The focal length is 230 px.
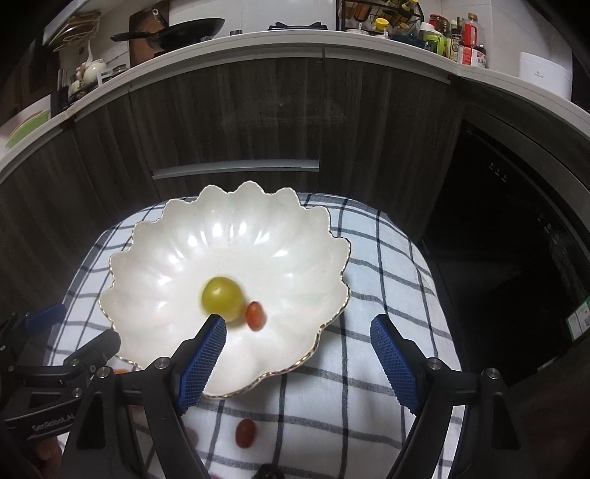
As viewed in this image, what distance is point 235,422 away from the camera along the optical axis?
16.5cm

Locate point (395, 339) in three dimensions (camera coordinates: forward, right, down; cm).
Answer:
(8.9, 4.3, 3.7)

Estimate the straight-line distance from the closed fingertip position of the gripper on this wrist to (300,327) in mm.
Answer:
93

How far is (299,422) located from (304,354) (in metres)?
0.084

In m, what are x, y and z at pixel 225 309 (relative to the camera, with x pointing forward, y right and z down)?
(0.208, -0.070, 0.053)

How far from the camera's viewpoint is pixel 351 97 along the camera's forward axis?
1.544ft

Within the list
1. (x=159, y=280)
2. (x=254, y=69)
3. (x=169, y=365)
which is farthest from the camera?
(x=254, y=69)

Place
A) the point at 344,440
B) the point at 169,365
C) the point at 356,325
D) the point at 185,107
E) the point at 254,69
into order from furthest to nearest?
the point at 185,107 → the point at 254,69 → the point at 356,325 → the point at 344,440 → the point at 169,365

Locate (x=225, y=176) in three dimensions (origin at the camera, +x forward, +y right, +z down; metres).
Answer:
(0.664, -0.229, -0.246)

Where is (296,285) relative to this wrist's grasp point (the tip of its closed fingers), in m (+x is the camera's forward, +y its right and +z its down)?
(0.131, -0.003, -0.001)

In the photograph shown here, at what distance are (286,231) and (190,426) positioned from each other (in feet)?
0.850

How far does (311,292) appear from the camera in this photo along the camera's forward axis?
24.3 centimetres

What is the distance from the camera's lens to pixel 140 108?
46.5cm

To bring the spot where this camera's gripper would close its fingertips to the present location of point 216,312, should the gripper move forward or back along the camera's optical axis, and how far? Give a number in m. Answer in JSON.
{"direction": "forward", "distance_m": 0.077}

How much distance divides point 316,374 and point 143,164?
0.818 meters

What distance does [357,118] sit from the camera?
51.3 cm

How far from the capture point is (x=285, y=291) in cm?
26.1

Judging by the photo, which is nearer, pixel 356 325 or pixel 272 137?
pixel 356 325

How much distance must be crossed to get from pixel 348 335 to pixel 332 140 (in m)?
0.530

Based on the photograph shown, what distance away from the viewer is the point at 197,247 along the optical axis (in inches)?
12.06

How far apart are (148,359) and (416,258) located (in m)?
0.356

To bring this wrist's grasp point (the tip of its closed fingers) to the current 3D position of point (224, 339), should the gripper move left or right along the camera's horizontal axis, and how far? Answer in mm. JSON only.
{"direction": "left", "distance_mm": 40}

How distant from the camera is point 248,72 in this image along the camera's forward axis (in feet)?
1.410

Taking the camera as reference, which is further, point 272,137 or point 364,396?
point 272,137

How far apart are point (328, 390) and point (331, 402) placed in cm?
1.3

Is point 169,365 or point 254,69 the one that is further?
point 254,69

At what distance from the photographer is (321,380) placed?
7.67 inches
